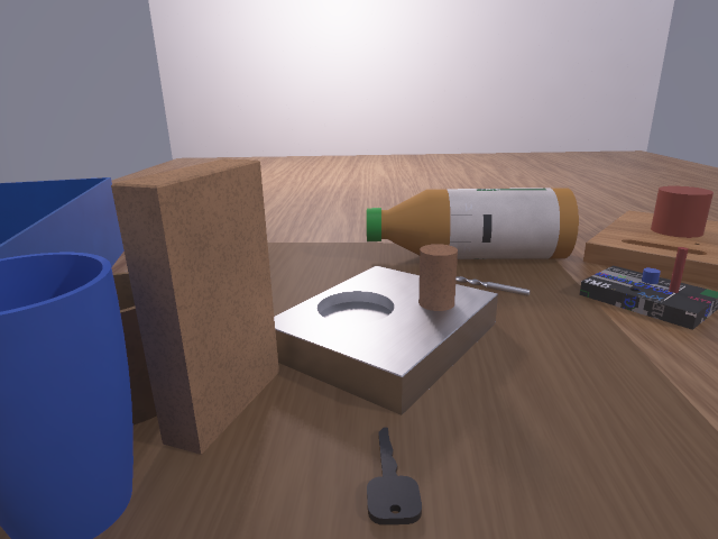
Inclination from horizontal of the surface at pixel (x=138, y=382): 88°
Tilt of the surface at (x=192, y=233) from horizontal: 90°
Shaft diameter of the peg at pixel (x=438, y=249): 0.02 meters
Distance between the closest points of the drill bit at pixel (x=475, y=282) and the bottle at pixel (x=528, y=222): 0.03 meters
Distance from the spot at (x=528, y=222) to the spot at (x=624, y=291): 0.09 meters
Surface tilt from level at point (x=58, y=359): 88°
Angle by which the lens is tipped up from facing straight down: 70°
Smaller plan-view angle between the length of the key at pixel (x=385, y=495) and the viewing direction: 1°
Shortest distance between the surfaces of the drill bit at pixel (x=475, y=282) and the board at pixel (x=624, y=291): 0.04 meters
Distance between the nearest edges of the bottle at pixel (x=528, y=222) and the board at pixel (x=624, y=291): 0.03 meters
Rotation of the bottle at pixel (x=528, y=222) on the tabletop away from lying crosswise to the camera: 3°
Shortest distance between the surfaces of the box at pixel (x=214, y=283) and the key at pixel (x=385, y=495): 0.07 meters
